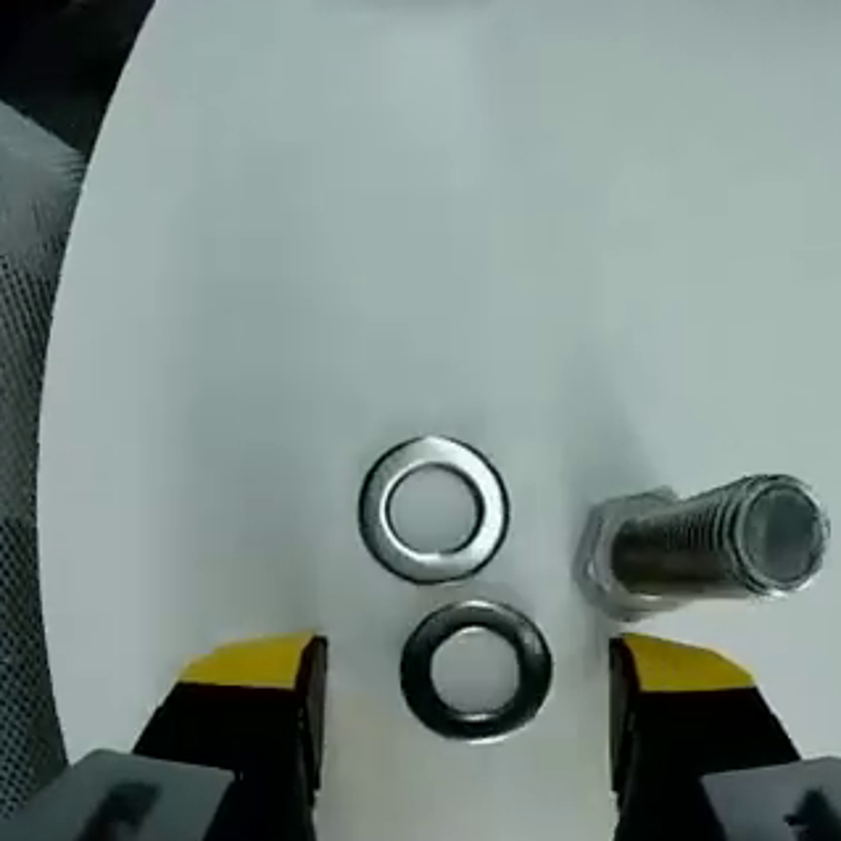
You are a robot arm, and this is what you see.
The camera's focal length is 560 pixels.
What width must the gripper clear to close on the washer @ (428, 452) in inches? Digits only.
1.4
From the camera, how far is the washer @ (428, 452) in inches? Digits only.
5.5
